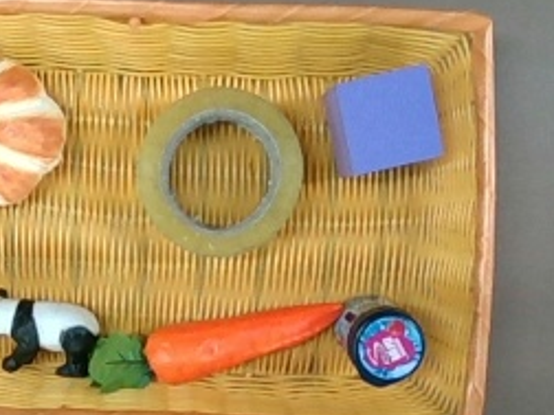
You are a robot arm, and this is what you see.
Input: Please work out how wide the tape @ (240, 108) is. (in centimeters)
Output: Close to 11.0 cm.
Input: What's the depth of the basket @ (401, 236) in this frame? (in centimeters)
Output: Roughly 61.8 cm.
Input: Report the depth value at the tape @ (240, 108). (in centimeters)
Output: It's roughly 56.4 cm from the lens.
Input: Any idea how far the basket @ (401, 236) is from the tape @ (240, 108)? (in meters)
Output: 0.153 m or so.
